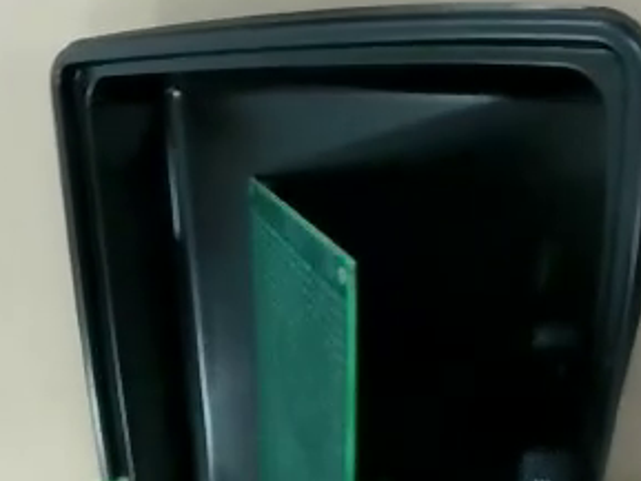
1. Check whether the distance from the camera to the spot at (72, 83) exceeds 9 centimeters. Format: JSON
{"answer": true}
